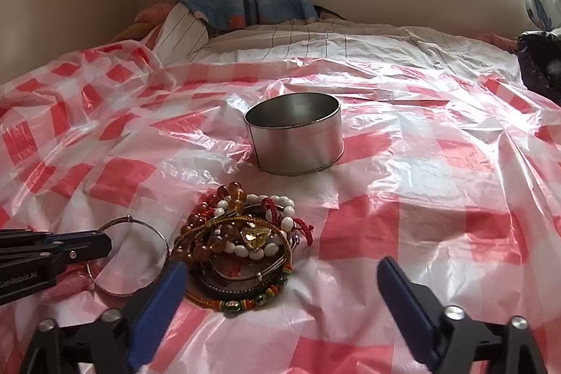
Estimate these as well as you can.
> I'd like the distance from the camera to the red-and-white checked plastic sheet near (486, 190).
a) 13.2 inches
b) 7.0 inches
b
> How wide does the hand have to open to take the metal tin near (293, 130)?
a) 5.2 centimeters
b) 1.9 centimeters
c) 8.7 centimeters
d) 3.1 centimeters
c
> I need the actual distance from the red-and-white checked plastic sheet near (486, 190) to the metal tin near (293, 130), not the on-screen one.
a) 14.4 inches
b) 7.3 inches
b
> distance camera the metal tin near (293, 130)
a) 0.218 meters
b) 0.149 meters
a
